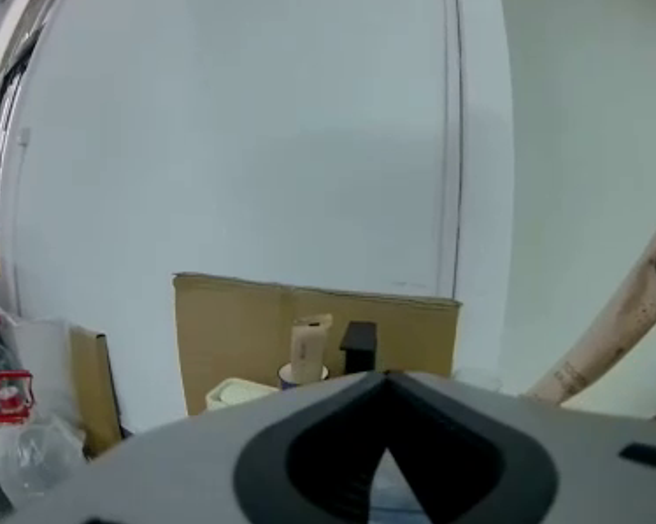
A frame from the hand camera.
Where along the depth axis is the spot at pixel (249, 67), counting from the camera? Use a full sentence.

The photo places the spot at pixel (249, 67) at a depth of 0.544 m.

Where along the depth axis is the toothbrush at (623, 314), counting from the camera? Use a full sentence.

The toothbrush at (623, 314) is at a depth of 0.126 m.

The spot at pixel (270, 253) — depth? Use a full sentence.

The depth of the spot at pixel (270, 253) is 0.554 m.

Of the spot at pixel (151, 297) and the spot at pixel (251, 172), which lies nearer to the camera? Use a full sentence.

Between the spot at pixel (151, 297) and the spot at pixel (251, 172), the lens is nearest to the spot at pixel (251, 172).

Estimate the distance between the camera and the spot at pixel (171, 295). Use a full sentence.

The z-distance from the camera to the spot at pixel (171, 295) is 0.642 m.

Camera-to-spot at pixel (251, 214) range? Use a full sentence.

Looking through the camera, the spot at pixel (251, 214) is about 0.562 m away.

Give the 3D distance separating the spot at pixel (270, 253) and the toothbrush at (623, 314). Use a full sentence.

Measured in 3D, the distance from the spot at pixel (270, 253) to the toothbrush at (623, 314) is 0.552 m.

